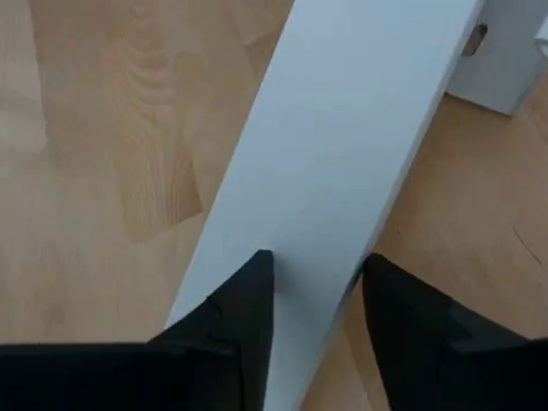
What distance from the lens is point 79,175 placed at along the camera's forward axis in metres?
0.204

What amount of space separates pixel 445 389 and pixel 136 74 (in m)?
0.203

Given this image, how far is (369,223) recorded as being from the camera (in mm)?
94

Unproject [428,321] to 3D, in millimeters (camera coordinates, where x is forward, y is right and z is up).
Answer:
(66, 28, -21)

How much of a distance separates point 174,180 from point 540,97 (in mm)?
153

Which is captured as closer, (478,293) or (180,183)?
(478,293)

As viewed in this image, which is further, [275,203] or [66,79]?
[66,79]

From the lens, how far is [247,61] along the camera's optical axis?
0.177 meters

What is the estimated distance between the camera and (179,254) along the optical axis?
0.561ft

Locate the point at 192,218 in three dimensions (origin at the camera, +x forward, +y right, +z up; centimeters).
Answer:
(17.2, -3.8, -0.6)

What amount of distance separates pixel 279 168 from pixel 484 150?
0.261ft

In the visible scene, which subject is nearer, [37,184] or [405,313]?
[405,313]

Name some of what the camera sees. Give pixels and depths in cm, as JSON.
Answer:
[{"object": "flat white lid", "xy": [335, 160], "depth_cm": 9.9}]

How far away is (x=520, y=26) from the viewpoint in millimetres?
134

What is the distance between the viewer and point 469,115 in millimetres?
136

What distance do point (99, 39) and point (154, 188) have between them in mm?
106

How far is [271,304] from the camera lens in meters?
0.089

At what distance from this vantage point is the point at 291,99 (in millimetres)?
104
